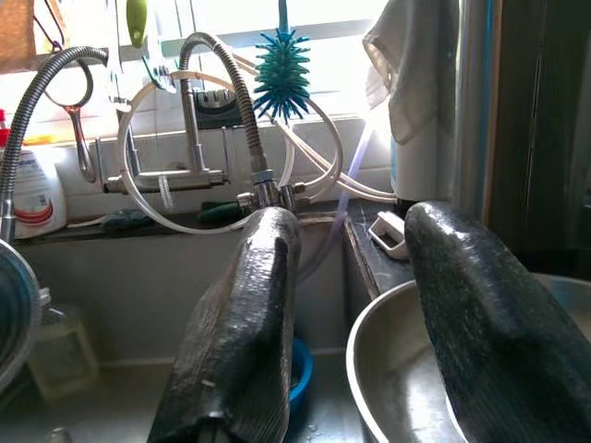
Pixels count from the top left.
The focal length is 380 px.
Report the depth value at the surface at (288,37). 362 mm
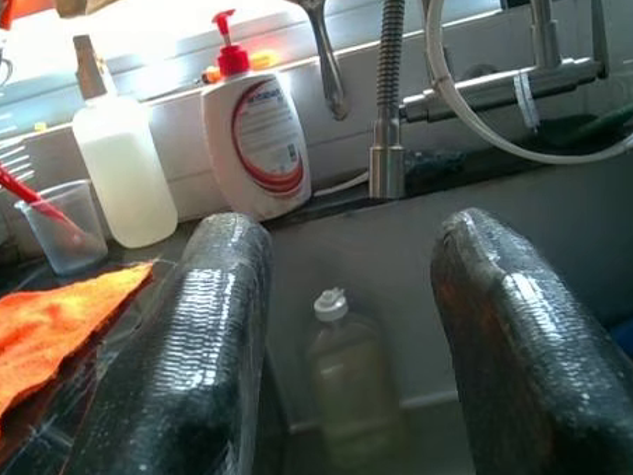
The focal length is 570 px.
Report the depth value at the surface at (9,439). 295 mm
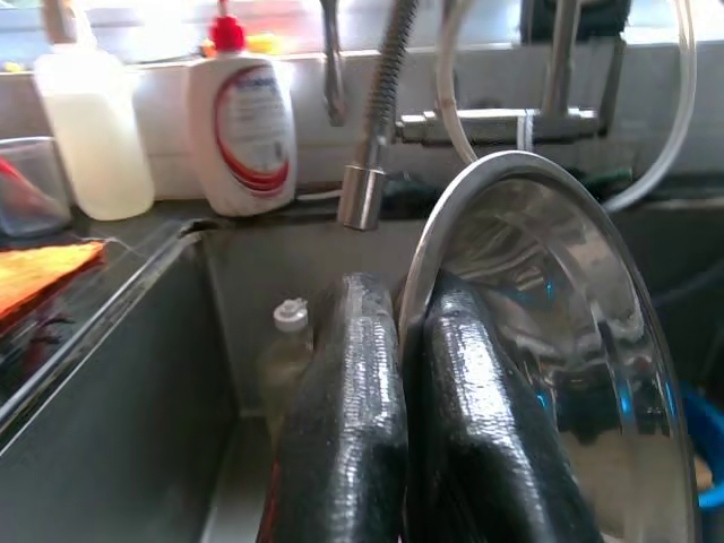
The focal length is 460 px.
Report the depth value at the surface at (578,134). 393 mm
